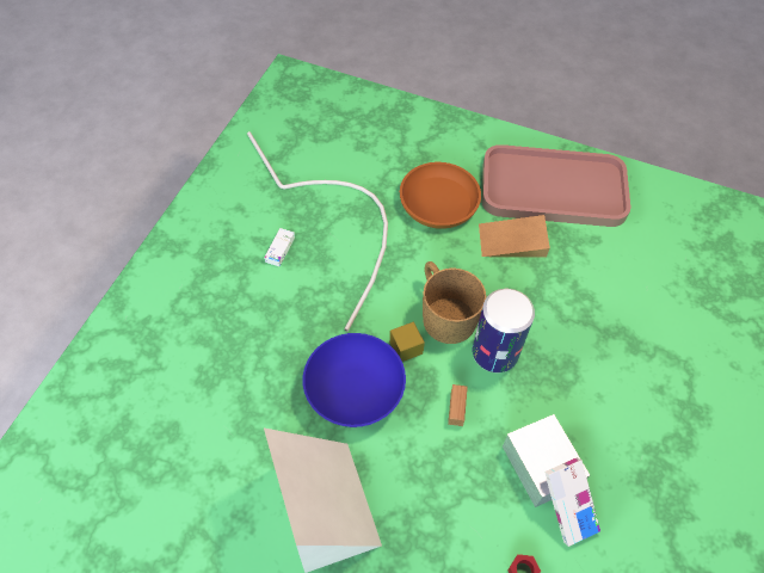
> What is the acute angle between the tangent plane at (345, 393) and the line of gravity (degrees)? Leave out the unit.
90
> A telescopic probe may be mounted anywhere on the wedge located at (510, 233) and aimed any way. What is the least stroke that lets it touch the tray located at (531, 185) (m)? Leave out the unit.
0.007
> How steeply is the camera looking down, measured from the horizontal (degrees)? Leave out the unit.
57
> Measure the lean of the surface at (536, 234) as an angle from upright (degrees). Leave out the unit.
77
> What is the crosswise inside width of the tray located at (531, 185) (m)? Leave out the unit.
0.122
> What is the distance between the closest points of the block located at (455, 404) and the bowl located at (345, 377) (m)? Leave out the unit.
0.064
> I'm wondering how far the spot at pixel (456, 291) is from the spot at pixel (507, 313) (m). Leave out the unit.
0.149
